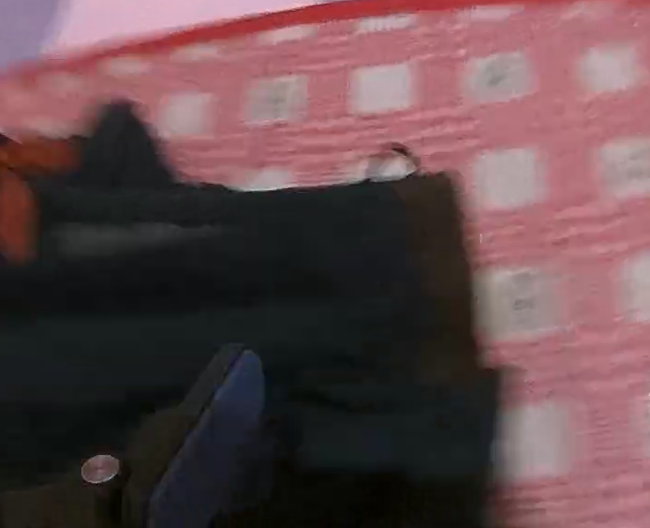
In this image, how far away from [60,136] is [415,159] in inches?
12.61

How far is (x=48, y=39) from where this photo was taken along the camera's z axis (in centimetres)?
52.8

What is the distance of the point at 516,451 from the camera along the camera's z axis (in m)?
0.273

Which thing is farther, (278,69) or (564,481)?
(278,69)

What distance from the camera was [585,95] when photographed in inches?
13.21

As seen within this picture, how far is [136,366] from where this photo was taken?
277 mm

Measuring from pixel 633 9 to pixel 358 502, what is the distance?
1.278ft

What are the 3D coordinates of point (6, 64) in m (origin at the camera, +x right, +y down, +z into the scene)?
(-0.374, -0.203, 0.539)

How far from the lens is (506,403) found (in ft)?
0.926

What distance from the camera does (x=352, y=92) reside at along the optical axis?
385 mm

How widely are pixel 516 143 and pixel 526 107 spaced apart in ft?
0.099

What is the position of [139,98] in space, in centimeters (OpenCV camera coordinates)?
(-16.1, -13.1, 44.6)

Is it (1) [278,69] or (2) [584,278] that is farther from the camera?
(1) [278,69]

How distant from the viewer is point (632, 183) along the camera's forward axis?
30.6 centimetres

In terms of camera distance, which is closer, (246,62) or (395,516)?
(395,516)

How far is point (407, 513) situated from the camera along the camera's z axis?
0.861 ft

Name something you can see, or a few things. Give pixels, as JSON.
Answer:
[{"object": "jacket", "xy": [157, 294]}]
